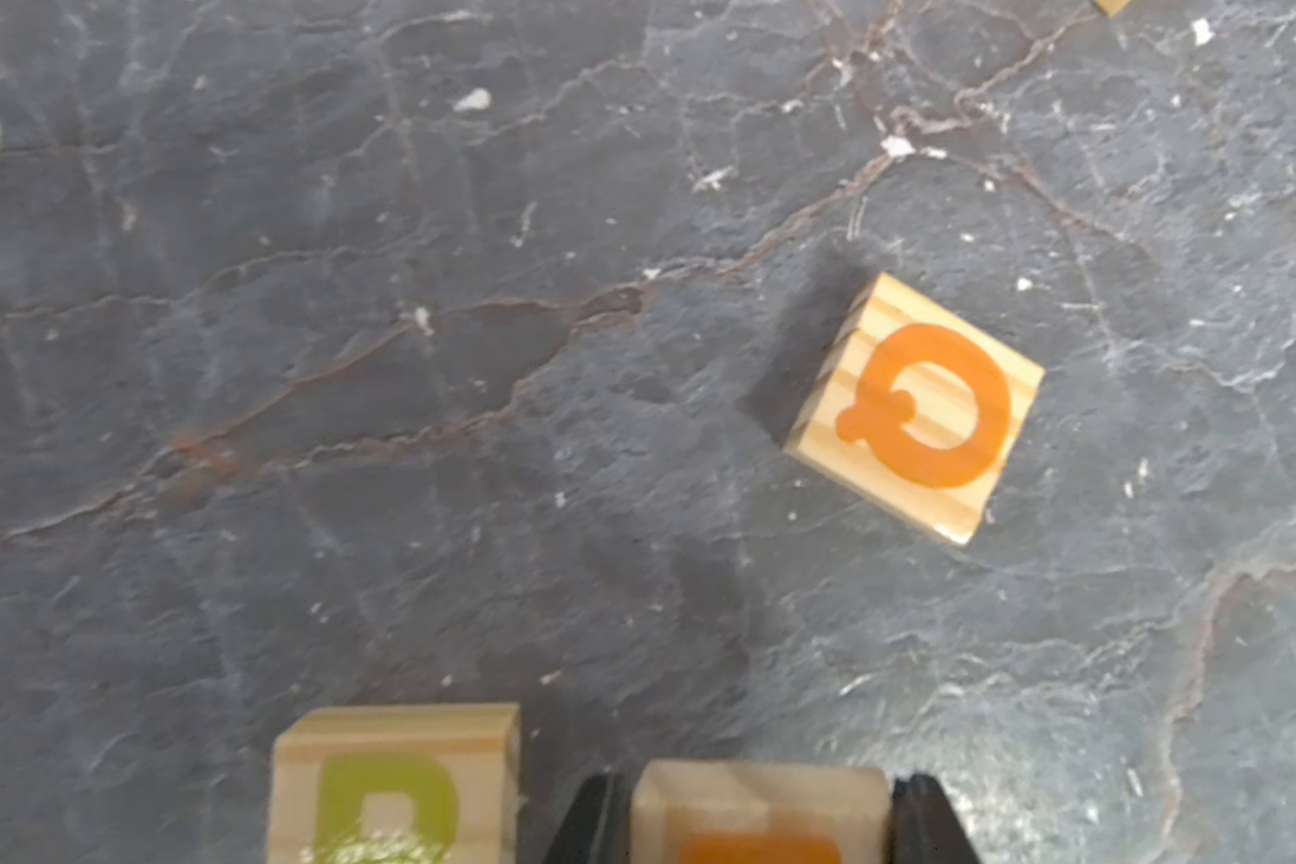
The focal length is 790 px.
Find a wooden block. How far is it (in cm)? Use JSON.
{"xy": [392, 784], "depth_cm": 10.5}
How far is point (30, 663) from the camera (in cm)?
11.4
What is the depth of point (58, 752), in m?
0.113
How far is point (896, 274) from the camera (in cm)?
13.7
